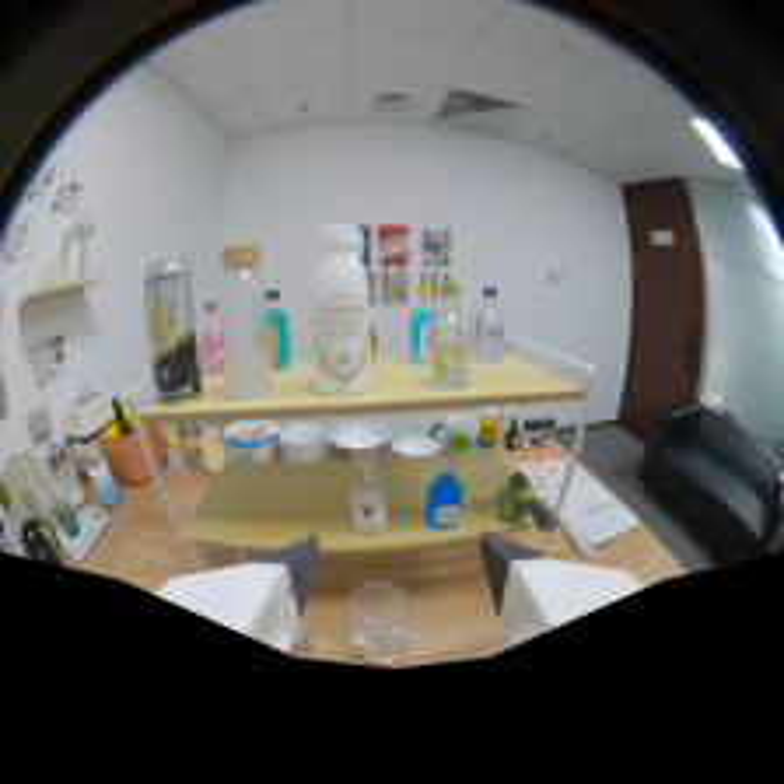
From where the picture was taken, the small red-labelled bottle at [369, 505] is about 12 in away.
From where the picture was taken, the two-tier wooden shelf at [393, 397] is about 10 in away.
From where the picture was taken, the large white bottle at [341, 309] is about 10 in away.
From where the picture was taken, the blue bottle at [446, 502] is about 12 in away.
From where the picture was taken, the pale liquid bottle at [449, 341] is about 10 in away.
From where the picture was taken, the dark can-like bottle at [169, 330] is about 9 in away.
